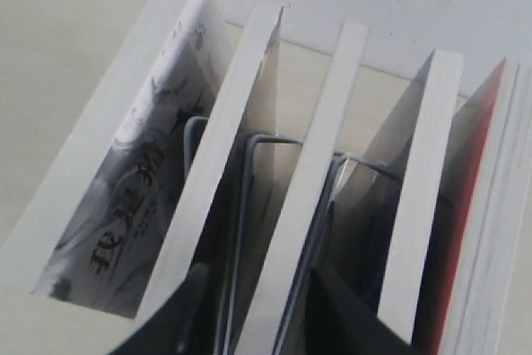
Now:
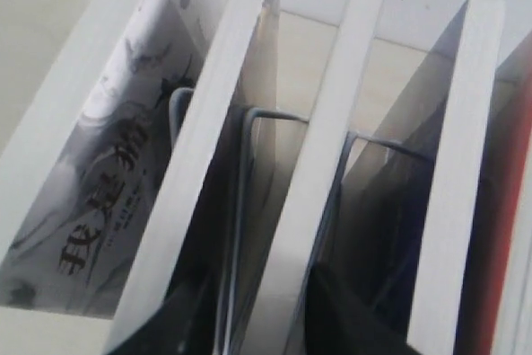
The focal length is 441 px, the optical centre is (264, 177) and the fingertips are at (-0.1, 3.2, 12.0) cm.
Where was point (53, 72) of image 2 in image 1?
[91, 104]
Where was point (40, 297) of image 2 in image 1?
[74, 291]
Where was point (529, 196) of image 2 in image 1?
[477, 212]
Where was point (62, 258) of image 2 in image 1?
[92, 259]
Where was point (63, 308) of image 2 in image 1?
[90, 303]
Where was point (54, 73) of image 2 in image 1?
[92, 105]
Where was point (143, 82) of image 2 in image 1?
[163, 111]
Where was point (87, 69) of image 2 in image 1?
[120, 103]
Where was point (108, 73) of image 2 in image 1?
[136, 105]
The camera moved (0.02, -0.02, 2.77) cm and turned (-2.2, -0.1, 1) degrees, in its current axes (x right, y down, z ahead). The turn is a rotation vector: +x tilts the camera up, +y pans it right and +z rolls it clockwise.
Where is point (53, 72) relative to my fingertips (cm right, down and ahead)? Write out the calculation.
In image 1: (91, 104)
Lens distortion: small
Corrected for the turn = (91, 104) rotated by (2.2, 0.1, -1) degrees = (89, 90)
Parallax in x = 89 − 53 = 36 px
Pixels from centre = 89 − 264 = -175 px
Depth = (focal length × move right − pixels from centre × move ahead) ÷ parallax = (441 × 0.02 − (-175) × 2.77) ÷ 36 = (8.82 − (-484.75)) ÷ 36 = 493.57 ÷ 36 = 13.7 cm
Right of the camera = (x − centre x) × depth ÷ focal length = (53 − 264) × 13.7 ÷ 441 = -6.6 cm
Down from the camera = (y − centre y) × depth ÷ focal length = (72 − 177) × 13.7 ÷ 441 = -3.3 cm
Offset = (right, down, depth) − fingertips = (-6.6, -3.3, 13.7) − (-0.1, 3.2, 12.0) = (-6.5, -6.5, 1.7) cm
If I closed now, would that point be between the fingertips? no
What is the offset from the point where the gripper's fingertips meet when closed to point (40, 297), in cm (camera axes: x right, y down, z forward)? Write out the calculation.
In image 1: (74, 291)
Lens distortion: small
Corrected for the turn = (74, 291) rotated by (2.2, 0.1, -1) degrees = (79, 276)
Parallax in x = 79 − 40 = 39 px
Pixels from centre = 79 − 264 = -185 px
Depth = (focal length × move right − pixels from centre × move ahead) ÷ parallax = (441 × 0.02 − (-185) × 2.77) ÷ 39 = (8.82 − (-512.45)) ÷ 39 = 521.27 ÷ 39 = 13.4 cm
Right of the camera = (x − centre x) × depth ÷ focal length = (40 − 264) × 13.4 ÷ 441 = -6.8 cm
Down from the camera = (y − centre y) × depth ÷ focal length = (297 − 177) × 13.4 ÷ 441 = 3.6 cm
Offset = (right, down, depth) − fingertips = (-6.8, 3.6, 13.4) − (-0.1, 3.2, 12.0) = (-6.7, 0.4, 1.4) cm
If I closed now, would that point be between the fingertips? no
